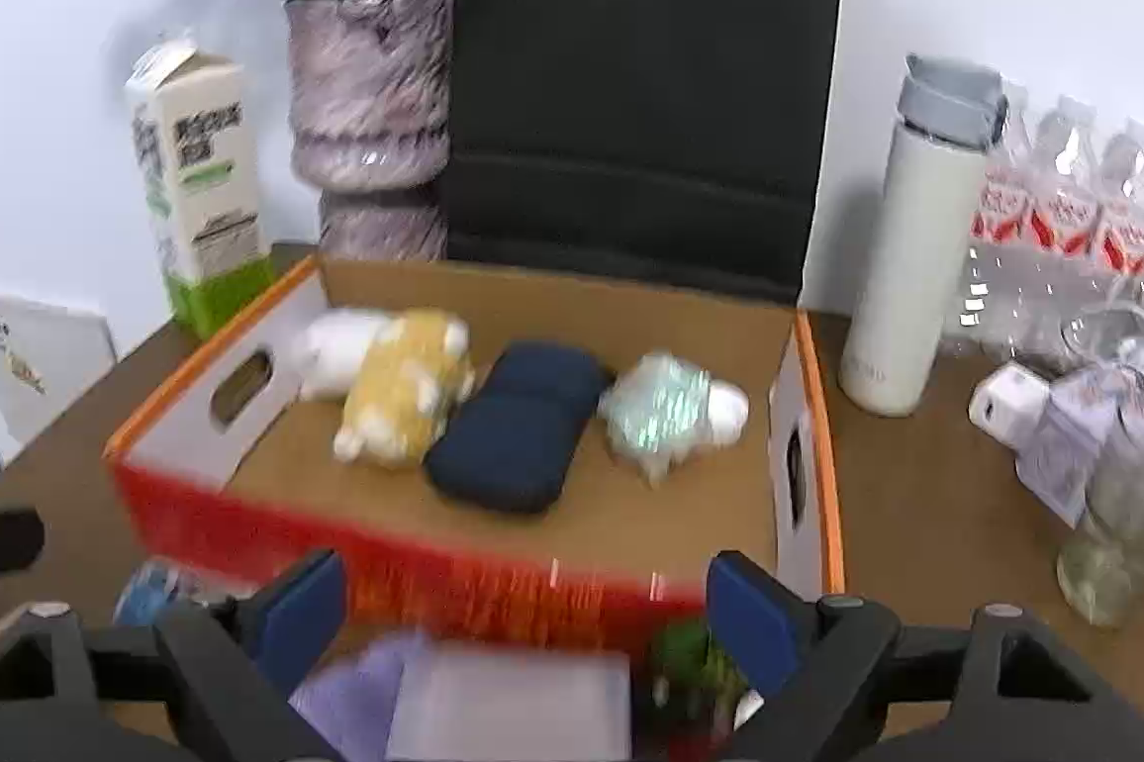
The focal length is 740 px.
Someone ordered these by distance from the lens, farthest first: the yellow plush at <403, 397>, then the red-green toy at <695, 674>. Is that wrong or correct?
(1) correct
(2) wrong
Answer: 1
If you cropped rows off the bottom of the photo one at a time, which of the white flask at <912, 248> or the dark blue pouch at <517, 431> would disappear first?
(1) the dark blue pouch
(2) the white flask
Answer: 1
Wiping the photo from its right edge toward its left edge, which gets reached sooner, the yellow plush at <403, 397> or the white flask at <912, 248>?
(1) the white flask
(2) the yellow plush
Answer: 1
After turning the image a quarter turn clockwise, would the white flask at <912, 248> sit above or below the dark blue pouch at <517, 431>?
(1) below
(2) above
Answer: 1
